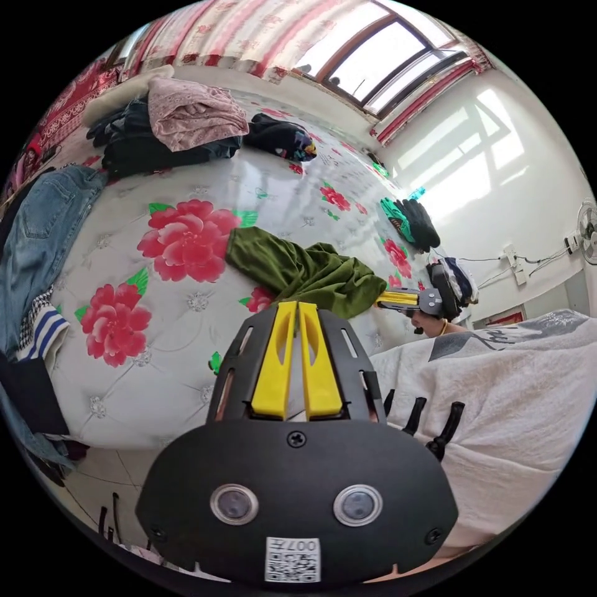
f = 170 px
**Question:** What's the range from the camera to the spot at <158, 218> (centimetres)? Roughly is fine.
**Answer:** 24

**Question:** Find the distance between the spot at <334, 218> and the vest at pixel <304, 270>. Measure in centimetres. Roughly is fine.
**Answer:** 28

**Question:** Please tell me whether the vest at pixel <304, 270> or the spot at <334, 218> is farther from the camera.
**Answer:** spot at <334, 218>

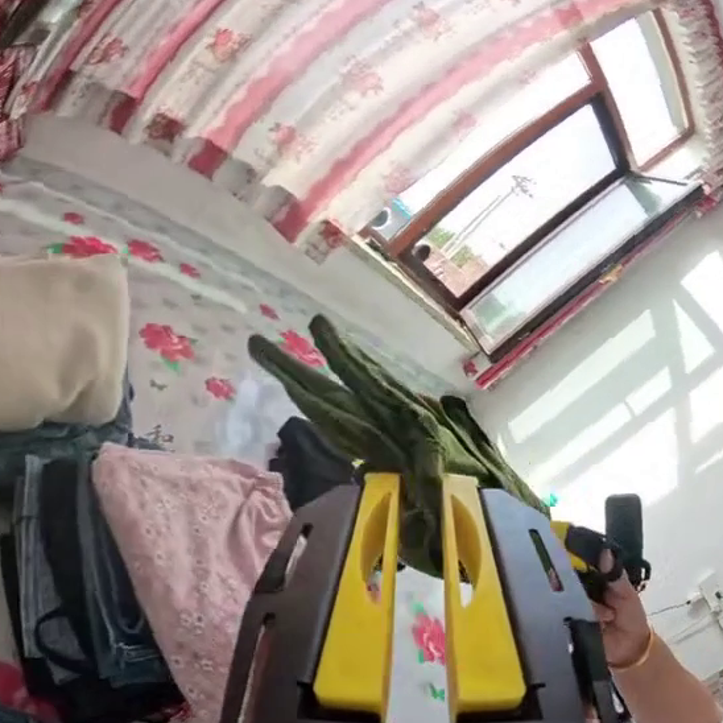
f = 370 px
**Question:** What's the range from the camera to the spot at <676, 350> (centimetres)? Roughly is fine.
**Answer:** 153

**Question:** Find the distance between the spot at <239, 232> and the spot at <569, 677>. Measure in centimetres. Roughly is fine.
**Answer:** 152

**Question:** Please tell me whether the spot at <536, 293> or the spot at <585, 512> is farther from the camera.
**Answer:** spot at <536, 293>

